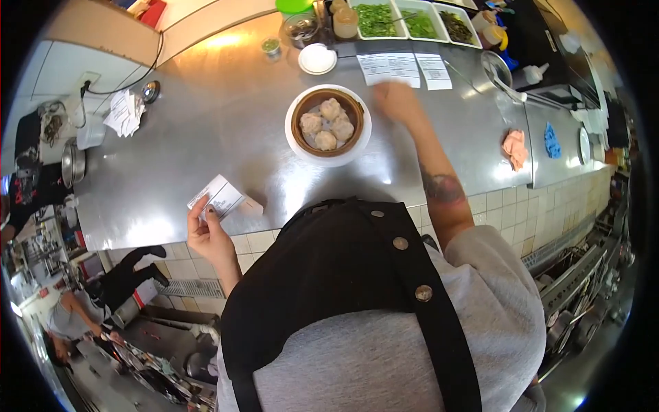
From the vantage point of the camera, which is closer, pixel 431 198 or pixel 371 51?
pixel 431 198

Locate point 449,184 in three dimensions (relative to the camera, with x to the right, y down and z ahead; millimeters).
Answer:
(215, -36, 309)

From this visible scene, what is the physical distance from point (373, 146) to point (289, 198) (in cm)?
26.4

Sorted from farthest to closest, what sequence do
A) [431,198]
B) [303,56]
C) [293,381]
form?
[303,56] → [431,198] → [293,381]

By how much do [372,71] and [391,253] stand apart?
43.8 centimetres

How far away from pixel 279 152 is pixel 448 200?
36.9 centimetres

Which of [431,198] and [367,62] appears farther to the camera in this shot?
[367,62]

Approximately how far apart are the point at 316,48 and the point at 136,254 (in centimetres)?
203.9

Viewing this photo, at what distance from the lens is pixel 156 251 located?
1.490 meters

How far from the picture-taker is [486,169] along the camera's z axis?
0.450 meters

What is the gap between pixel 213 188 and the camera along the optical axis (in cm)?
31.8

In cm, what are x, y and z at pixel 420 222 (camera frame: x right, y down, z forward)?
(26.6, 4.3, 53.2)

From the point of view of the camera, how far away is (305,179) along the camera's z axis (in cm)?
50.2

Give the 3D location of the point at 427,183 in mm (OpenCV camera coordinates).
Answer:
(183, -40, 336)

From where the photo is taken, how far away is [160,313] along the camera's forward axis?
1660mm

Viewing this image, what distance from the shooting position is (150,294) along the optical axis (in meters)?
1.522

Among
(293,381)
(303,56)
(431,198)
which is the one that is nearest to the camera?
(293,381)

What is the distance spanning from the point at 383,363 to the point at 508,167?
2.128ft

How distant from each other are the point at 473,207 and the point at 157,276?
2853mm

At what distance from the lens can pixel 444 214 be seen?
318mm

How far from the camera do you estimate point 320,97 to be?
0.396m

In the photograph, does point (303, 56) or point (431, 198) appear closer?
point (431, 198)

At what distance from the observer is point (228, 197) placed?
33.4cm
